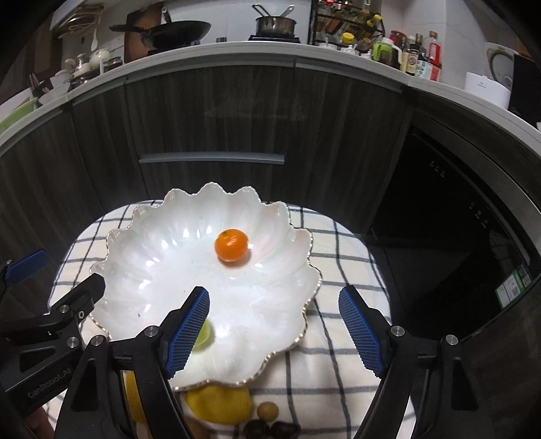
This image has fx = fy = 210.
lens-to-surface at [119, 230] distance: 24.4 cm
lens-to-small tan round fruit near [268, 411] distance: 14.9 cm
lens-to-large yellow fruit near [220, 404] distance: 13.0 cm
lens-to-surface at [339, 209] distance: 83.6 cm
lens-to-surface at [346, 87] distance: 49.7 cm
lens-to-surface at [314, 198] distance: 80.5 cm
